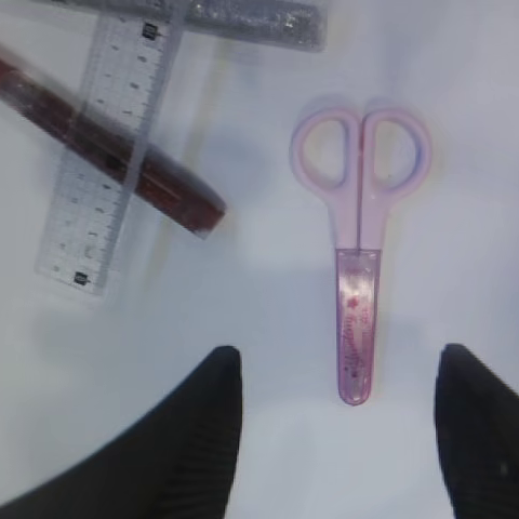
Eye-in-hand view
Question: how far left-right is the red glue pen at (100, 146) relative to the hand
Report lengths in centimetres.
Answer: left by 9.3 cm

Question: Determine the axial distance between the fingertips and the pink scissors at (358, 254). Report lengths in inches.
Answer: approximately 3.7 in

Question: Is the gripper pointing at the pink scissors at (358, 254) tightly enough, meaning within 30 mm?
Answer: yes

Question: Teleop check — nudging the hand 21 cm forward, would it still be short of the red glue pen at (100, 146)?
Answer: no

